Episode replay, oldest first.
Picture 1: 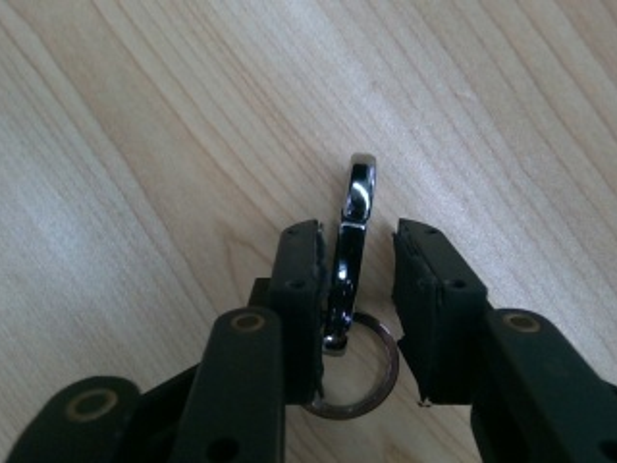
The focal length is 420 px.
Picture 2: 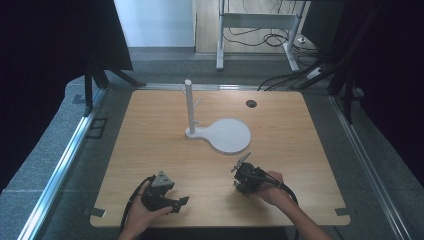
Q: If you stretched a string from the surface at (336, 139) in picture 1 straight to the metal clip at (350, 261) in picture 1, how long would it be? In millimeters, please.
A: Approximately 39 mm
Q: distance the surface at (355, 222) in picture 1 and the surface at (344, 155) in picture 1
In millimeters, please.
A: Approximately 31 mm
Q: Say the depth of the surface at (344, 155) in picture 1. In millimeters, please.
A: Approximately 113 mm
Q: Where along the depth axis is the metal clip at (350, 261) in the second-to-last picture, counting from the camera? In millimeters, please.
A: Approximately 89 mm
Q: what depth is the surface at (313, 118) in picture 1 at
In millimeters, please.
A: Approximately 113 mm
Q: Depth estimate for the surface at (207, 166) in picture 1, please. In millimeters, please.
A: Approximately 113 mm
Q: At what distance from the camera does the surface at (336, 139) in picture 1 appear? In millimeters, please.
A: Approximately 113 mm
